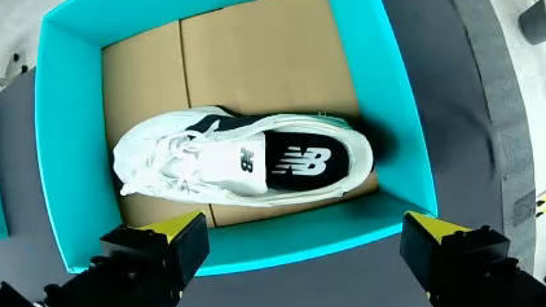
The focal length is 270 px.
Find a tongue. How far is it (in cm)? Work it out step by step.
Location: (232, 166)
Opposite edges: (231, 141), (233, 191)
Size in pixels = √((233 − 231)² + (191 − 141)²) = 50 px
True size ≈ 4.4 cm
Distance from the camera = focal length × true size / size in pixels = 270 × 4.4 / 50 = 23.8 cm
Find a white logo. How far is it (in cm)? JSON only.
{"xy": [304, 163], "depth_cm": 27.8}
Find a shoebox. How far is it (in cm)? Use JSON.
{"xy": [258, 18], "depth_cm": 34.2}
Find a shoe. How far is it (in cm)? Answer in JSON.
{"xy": [206, 154], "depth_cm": 23.2}
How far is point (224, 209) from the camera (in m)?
0.313
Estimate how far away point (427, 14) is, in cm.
36.4
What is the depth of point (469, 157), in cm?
34.2
